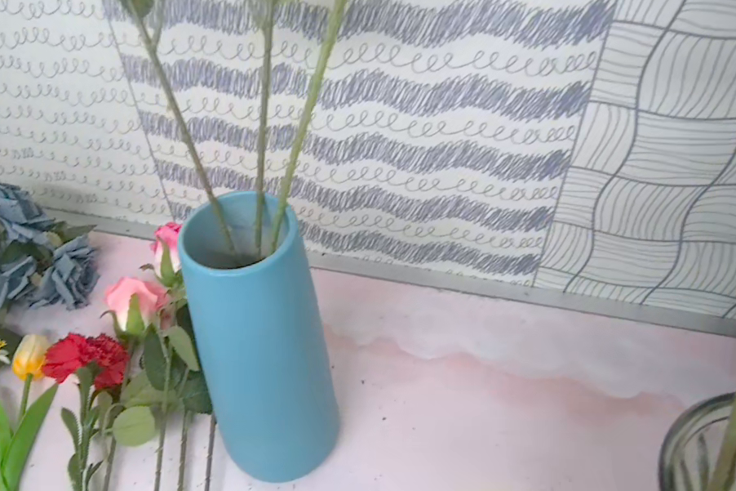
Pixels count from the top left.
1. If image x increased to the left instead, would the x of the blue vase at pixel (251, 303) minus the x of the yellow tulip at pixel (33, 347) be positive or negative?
negative
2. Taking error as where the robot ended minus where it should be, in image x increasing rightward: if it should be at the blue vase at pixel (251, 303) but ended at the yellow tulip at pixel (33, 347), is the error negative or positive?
negative
